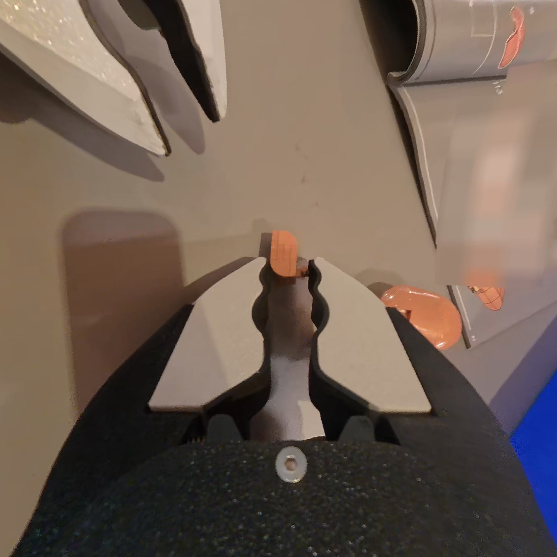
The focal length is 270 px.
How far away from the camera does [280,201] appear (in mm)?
154

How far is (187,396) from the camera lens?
0.215 feet

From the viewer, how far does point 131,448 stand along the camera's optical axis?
5.6 centimetres

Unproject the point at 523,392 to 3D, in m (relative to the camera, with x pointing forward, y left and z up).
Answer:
(0.193, -0.188, -0.087)

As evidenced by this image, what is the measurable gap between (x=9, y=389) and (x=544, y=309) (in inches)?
13.45

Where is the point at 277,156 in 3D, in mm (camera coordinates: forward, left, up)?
(155, 0, 70)

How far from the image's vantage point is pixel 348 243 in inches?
6.42

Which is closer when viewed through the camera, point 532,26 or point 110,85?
point 110,85

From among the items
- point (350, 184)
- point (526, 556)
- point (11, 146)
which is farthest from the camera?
point (350, 184)

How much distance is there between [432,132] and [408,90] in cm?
3.2

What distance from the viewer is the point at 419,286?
17.5 centimetres

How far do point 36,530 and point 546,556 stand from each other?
83 mm

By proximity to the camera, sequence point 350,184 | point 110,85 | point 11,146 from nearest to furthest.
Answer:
1. point 110,85
2. point 11,146
3. point 350,184

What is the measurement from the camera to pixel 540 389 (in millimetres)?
198

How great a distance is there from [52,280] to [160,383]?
0.299 ft

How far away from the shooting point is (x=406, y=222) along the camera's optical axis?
17.6 centimetres

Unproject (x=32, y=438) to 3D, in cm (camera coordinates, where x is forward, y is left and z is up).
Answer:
(11.6, 10.2, -6.7)

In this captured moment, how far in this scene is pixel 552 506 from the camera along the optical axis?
0.139 meters

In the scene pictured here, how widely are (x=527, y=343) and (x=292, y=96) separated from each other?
249 mm

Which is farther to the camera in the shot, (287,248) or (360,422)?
(287,248)

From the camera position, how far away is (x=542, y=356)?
0.201 meters
